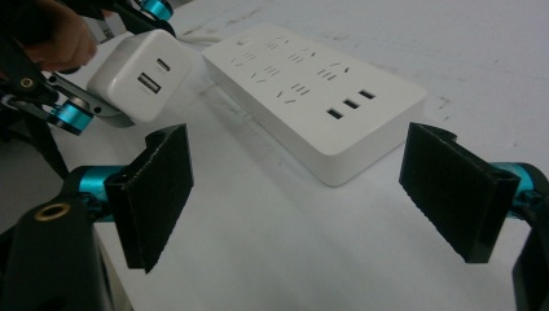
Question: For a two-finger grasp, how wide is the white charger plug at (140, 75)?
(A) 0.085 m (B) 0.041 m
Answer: B

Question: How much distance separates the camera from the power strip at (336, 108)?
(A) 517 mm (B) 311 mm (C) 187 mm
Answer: C

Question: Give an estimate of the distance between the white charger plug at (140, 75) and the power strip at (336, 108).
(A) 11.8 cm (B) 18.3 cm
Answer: A

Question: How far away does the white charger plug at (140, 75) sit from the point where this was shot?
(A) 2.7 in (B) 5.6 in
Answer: B

